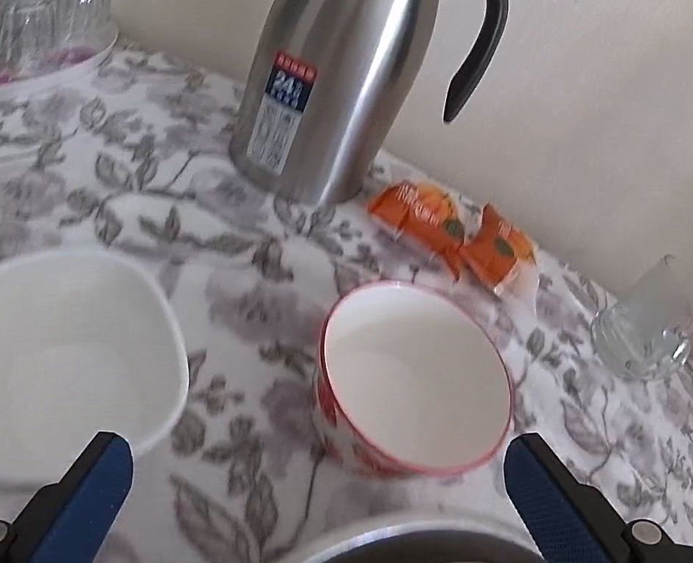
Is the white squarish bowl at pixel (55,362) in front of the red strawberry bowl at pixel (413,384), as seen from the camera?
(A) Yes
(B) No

A

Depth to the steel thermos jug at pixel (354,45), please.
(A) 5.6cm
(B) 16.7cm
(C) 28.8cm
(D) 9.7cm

C

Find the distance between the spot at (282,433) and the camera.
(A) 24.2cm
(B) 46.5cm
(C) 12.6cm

A

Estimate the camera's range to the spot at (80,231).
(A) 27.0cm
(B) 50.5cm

A

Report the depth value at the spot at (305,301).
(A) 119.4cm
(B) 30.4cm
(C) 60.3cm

B

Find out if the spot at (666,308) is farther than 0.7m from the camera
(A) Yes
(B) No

B

